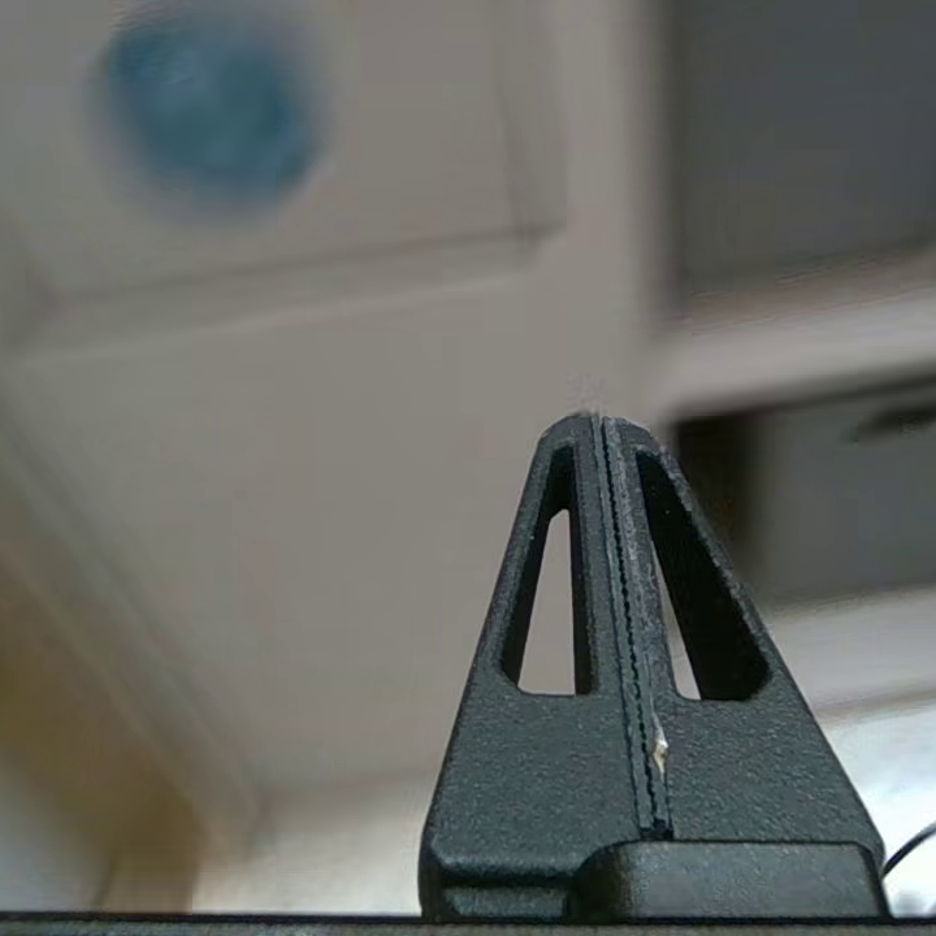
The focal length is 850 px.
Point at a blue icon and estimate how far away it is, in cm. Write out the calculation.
Location: (207, 109)
Edge pixels: (112, 114), (313, 105)
Span in pixels = √((313 − 112)² + (114 − 105)²) = 201 px
Real span ≈ 9.7 cm
Depth = focal length × real span / span in pixels = 850 × 9.7 / 201 = 41.0 cm
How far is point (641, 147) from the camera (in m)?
0.441
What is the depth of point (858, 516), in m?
0.800
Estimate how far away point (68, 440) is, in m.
0.523
